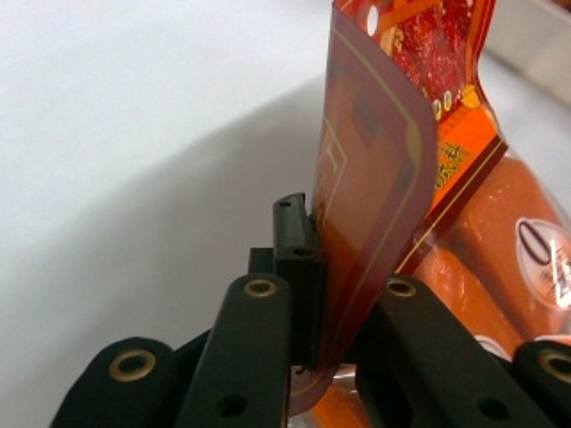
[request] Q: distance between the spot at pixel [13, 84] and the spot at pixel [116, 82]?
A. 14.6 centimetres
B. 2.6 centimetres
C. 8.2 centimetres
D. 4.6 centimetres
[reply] D.
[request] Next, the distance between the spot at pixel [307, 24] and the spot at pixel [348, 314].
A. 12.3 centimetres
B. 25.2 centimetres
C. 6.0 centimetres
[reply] B.
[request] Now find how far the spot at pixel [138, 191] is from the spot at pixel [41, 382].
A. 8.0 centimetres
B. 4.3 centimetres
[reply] A.
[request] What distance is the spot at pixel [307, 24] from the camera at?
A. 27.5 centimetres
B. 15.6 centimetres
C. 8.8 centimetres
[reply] A.
